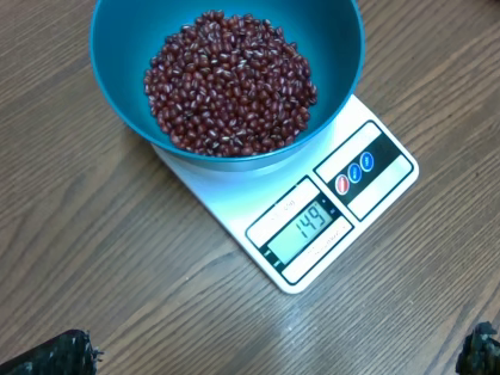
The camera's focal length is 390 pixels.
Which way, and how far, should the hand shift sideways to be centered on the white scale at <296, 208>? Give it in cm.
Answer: 1.0 to the right
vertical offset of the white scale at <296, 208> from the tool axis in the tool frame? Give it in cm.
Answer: 5.3 down
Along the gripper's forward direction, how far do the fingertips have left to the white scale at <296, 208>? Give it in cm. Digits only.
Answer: 19.9
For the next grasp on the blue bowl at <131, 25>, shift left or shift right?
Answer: left
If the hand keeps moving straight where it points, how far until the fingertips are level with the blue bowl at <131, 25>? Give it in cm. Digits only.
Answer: 22.3
